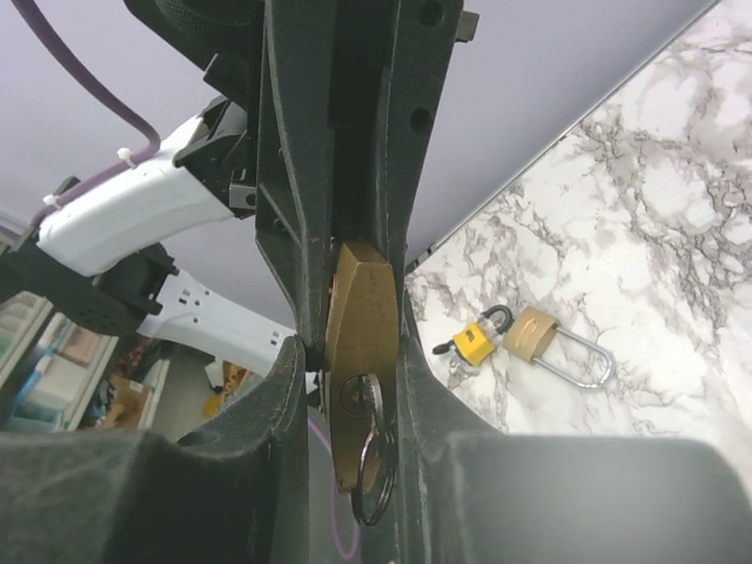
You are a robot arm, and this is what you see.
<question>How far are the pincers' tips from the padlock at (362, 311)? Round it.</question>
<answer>~3 cm</answer>
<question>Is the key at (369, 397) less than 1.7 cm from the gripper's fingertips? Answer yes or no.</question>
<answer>No</answer>
